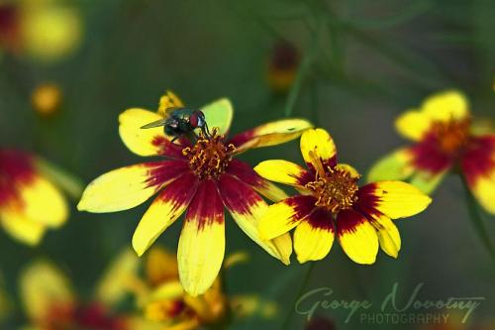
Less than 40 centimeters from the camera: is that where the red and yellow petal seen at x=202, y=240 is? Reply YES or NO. YES
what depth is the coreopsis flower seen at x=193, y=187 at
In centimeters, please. Around 24.6 centimeters
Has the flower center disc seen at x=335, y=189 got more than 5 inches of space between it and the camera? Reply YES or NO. YES
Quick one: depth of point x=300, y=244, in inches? Around 9.0 inches
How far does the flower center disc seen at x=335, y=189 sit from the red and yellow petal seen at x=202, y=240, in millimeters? Around 27 millimeters
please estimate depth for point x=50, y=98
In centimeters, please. Around 32.2 centimeters
